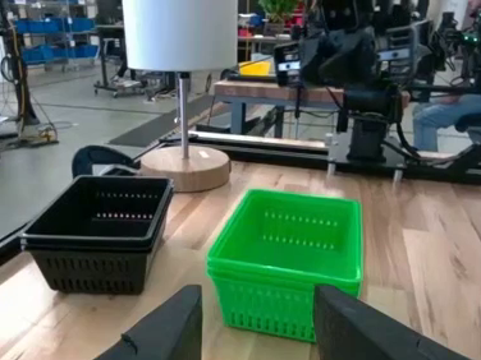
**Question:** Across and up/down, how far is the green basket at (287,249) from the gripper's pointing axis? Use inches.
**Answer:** Right by 2.1in, down by 4.4in.

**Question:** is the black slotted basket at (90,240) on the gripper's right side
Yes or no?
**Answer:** No.

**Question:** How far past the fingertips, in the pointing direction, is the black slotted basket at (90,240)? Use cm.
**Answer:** 23.3cm.

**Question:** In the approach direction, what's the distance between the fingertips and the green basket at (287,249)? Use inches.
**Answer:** 12.3in.

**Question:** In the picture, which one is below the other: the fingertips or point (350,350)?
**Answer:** Point (350,350).

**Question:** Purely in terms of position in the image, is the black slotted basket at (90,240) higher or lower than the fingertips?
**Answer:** Higher.

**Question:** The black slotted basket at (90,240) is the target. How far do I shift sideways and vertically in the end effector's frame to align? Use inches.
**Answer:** Left by 5.0in, down by 2.8in.

